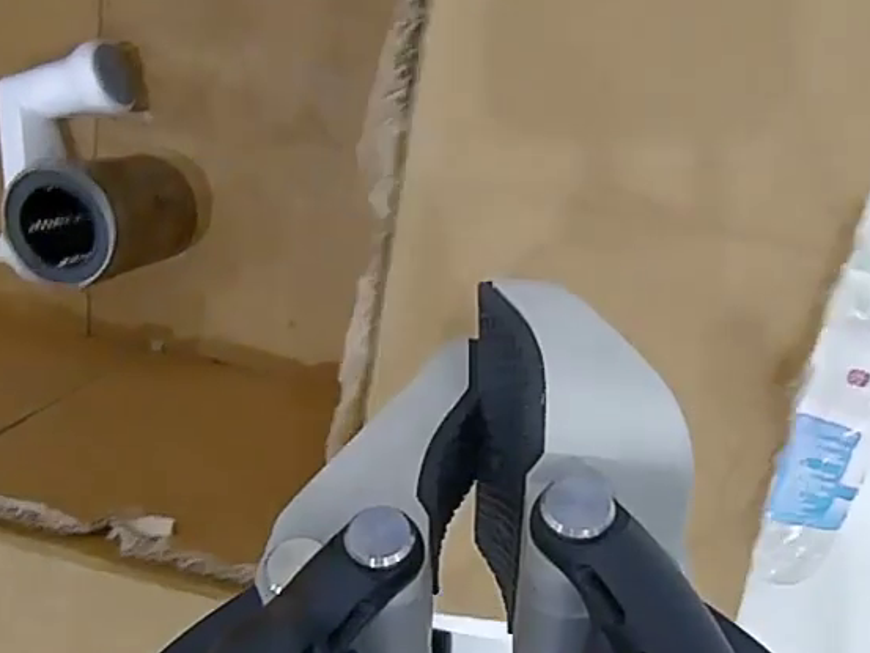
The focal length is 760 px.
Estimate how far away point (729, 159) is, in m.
0.176
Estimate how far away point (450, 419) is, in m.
0.110
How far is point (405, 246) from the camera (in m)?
0.190
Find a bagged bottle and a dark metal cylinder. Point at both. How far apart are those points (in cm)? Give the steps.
Bagged bottle: at (855, 370), depth ~ 29.6 cm
Dark metal cylinder: at (79, 221), depth ~ 31.9 cm
Offset in the image plane ~ 32.5 cm
Depth offset = 31.9 - 29.6 = 2.3 cm
Total distance = sqrt(offset in the image plane**2 + depth offset**2) = sqrt(32.5**2 + 2.3**2) = 32.6 cm
